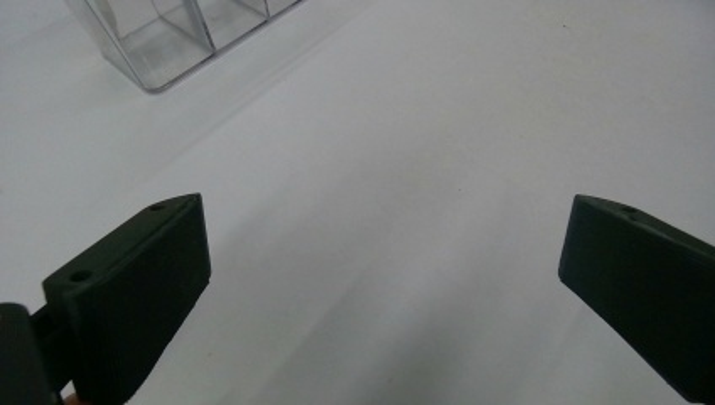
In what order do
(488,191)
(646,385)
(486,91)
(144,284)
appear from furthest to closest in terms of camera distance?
(486,91)
(488,191)
(646,385)
(144,284)

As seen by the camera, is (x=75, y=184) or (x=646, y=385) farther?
(x=75, y=184)

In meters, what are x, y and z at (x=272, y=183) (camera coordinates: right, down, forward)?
(-0.039, -0.009, 0.168)

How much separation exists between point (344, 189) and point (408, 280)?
50mm

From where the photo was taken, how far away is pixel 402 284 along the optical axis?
5.68 inches

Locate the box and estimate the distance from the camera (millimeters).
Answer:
(169, 32), 182 millimeters

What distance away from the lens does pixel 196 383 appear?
0.418 feet

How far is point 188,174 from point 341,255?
0.275ft

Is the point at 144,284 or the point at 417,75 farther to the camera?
the point at 417,75

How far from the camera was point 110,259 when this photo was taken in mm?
60

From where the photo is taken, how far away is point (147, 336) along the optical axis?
65mm

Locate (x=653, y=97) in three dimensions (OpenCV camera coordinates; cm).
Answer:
(15.7, -5.6, 19.2)

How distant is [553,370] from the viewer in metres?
0.128

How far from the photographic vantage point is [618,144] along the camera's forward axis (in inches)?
6.98

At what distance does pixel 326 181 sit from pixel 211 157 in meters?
0.058

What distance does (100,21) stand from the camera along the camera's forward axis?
160 millimetres

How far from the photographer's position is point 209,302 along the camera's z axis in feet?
0.463

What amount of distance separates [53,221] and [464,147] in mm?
190
